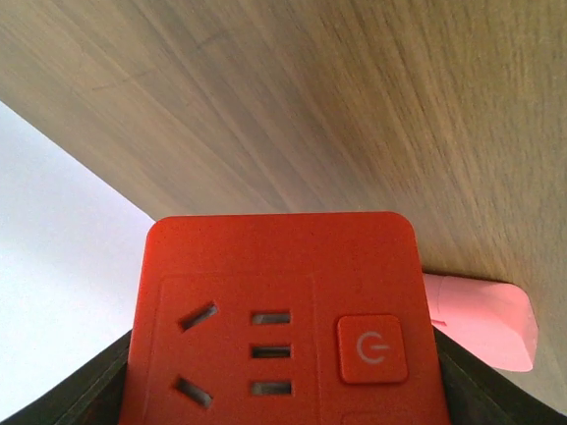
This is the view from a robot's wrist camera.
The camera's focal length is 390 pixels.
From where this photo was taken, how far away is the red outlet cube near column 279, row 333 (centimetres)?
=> about 6.9 cm
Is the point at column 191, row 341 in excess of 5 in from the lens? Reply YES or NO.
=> NO
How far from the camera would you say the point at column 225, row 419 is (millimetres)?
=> about 64 mm
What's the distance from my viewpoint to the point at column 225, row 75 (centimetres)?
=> about 10.3 cm
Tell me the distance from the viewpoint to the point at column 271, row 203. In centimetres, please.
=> about 15.8 cm
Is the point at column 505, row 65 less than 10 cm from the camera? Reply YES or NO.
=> YES
